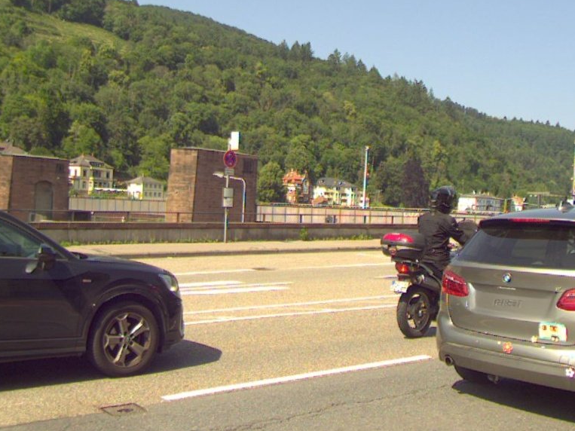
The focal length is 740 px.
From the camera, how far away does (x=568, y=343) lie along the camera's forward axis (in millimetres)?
5390

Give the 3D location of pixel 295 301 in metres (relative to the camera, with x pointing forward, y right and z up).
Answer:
(11.52, 0.11, -1.28)

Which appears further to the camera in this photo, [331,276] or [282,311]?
[331,276]

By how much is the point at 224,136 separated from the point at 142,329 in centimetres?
1959

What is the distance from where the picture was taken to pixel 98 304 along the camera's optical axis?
6395 millimetres

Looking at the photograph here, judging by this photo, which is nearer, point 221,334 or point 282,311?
point 221,334

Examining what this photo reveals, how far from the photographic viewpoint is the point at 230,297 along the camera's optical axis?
39.1 feet

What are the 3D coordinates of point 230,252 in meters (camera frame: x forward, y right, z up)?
(22.61, -1.76, -1.06)

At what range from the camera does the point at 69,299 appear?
20.3 feet

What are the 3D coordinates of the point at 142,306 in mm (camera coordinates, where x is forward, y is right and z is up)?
(6776, -1348, -806)

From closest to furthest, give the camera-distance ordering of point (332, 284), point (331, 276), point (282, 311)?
point (282, 311) → point (332, 284) → point (331, 276)

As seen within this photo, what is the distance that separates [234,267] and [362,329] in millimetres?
9679

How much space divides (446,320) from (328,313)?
4.56 meters

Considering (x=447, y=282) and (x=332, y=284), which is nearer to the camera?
(x=447, y=282)

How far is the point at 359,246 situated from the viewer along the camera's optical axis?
2728 centimetres

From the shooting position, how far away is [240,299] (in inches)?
457

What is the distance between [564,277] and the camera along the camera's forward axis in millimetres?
5347

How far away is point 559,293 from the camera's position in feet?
17.8

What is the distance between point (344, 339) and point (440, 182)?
231 cm

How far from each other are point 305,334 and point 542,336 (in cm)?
359

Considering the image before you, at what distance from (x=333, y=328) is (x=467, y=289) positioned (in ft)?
11.0

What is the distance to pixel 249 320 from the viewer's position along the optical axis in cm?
961

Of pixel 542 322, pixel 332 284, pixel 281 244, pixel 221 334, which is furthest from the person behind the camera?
pixel 281 244
